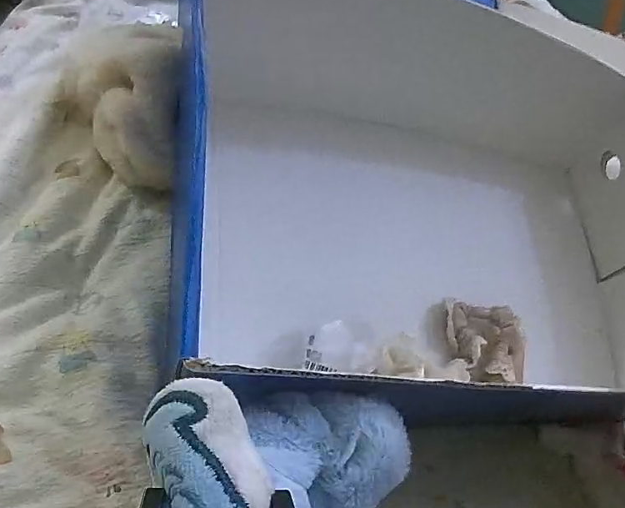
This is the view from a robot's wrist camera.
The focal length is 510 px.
**What's the z-distance of the point at (131,135) from the camera? Report lengths in mm.**
Depth: 298 millimetres.

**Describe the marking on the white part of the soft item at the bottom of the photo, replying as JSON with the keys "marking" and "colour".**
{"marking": "curved stripe", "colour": "dark teal"}

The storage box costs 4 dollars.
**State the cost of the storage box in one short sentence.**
The storage box costs 4 dollars.

**Determine whether pixel (459,233) or pixel (18,442) is closer to the camera.**
Pixel (18,442) is closest.

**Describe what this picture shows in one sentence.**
A gripper holds a soft light-blue and white item beside an open box with a white interior and blue outside, which has a few small items in it, while a fluffy cream item lies on a cloth to the left.

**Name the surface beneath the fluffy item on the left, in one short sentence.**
It rests on a pale, wrinkled cloth with faint coloured patches.

